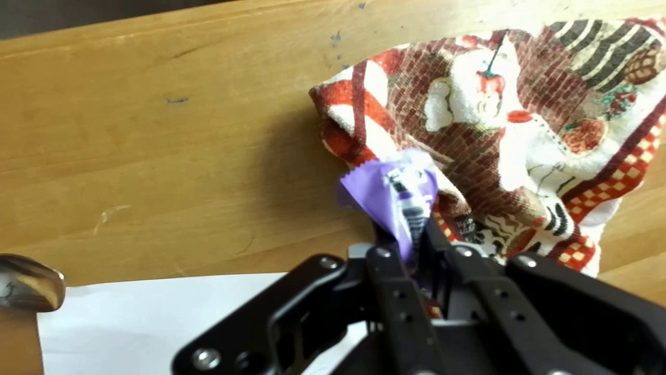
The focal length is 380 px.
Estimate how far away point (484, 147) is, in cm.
28.3
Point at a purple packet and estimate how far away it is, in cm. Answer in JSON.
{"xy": [389, 185], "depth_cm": 14.4}
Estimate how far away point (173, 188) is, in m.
0.287
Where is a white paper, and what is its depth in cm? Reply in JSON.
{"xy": [116, 332], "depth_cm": 29.5}
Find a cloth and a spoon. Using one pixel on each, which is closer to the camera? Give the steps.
Cloth: at (535, 128), depth ~ 30.6 cm
Spoon: at (31, 282), depth ~ 25.9 cm
Comparison: 25.9 < 30.6
Answer: spoon
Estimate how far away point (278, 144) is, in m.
0.297
